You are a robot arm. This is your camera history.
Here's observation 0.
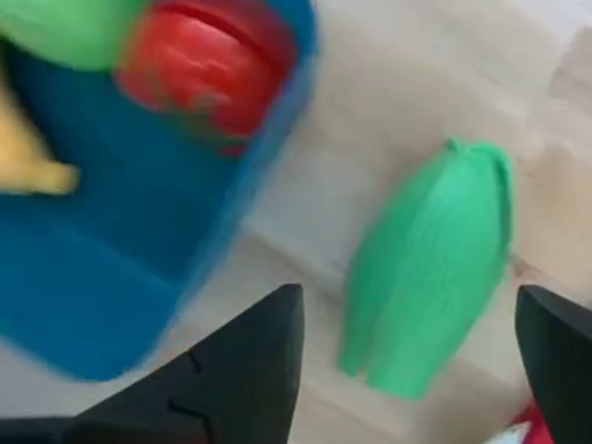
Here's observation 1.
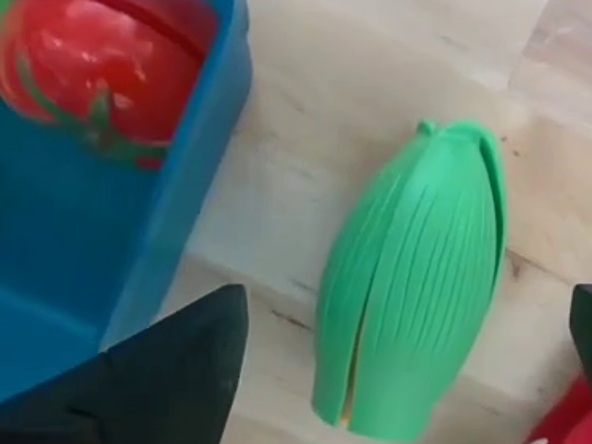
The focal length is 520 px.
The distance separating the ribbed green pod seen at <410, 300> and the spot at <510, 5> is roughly 10.9 centimetres.
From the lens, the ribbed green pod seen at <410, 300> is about 14.6 centimetres away.
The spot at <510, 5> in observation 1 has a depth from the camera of 16.9 centimetres.
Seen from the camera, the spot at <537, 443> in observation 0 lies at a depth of 20.4 centimetres.
